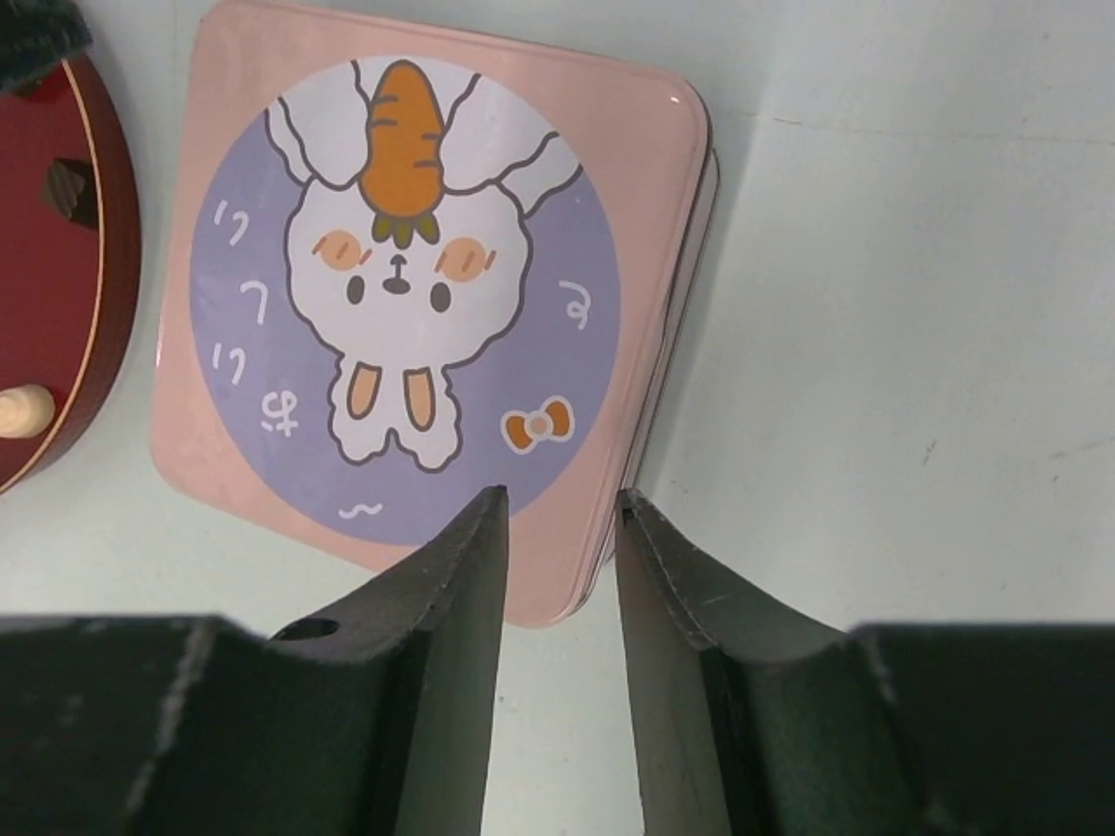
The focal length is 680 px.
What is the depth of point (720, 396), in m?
0.258
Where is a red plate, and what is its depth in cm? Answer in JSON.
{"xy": [67, 274], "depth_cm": 34.1}
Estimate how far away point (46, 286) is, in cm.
34.6
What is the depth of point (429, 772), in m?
0.069
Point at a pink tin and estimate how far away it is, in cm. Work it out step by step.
Location: (439, 227)
Endpoints: (363, 563), (472, 34)
Apparent span = √((472 - 363)² + (563 - 34)²) = 540 px
Actual span ≈ 17.5 cm
Depth = focal length · actual span / apparent span = 680 · 17.5 / 540 = 22.0 cm
